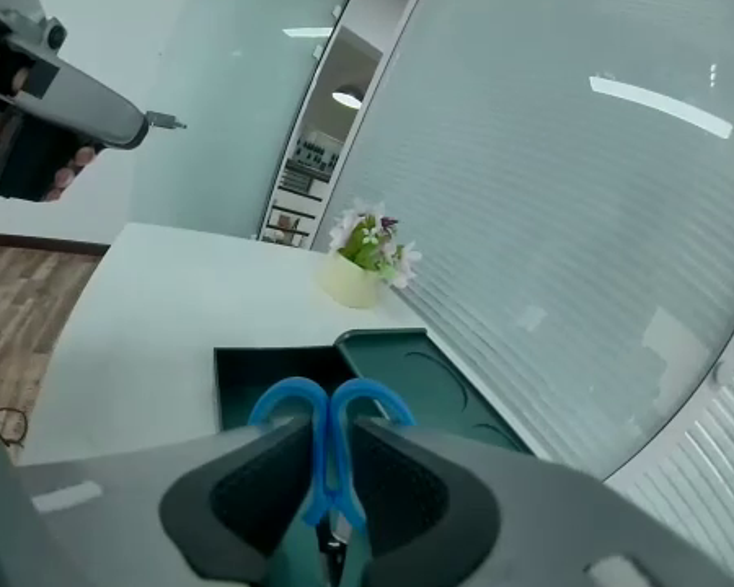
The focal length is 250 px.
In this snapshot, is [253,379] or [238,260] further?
[238,260]

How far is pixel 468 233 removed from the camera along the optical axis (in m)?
0.526

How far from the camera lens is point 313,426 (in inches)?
3.87

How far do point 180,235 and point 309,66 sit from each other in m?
1.635

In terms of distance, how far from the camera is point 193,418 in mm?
169

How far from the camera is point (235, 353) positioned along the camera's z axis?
0.188 m

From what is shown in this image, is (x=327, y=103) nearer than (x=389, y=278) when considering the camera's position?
No

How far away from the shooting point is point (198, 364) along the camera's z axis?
216 millimetres

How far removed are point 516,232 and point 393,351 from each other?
0.365 m

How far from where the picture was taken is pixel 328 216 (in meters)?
0.939

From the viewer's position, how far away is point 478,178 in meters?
0.510

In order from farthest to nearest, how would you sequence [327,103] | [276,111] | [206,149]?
1. [327,103]
2. [276,111]
3. [206,149]

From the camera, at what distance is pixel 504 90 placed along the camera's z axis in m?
0.448

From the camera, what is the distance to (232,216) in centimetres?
154.4

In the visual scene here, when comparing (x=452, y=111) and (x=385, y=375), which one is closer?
(x=385, y=375)

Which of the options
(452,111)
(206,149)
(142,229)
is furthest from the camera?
(206,149)

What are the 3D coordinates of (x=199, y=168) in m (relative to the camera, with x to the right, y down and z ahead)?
(-1.015, -0.789, 1.223)

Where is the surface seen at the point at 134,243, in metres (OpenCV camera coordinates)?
(-0.400, -0.090, 0.315)

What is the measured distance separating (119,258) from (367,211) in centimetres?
45.9

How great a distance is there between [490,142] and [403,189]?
0.852 feet

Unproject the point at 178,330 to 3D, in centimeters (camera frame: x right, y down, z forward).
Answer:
(-21.8, 4.3, 23.6)

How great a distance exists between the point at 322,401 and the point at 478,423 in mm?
201

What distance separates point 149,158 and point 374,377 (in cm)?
169.2
